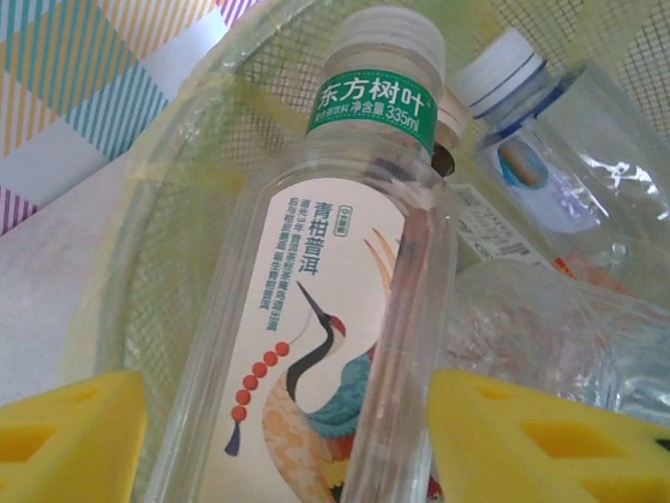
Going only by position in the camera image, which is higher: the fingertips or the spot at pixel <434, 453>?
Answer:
the fingertips
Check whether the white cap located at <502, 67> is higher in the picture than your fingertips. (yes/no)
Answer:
yes
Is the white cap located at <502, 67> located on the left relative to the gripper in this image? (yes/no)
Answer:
no
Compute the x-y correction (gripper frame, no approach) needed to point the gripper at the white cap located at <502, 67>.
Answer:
right by 82 mm, then up by 46 mm
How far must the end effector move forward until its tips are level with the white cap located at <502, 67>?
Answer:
113 mm
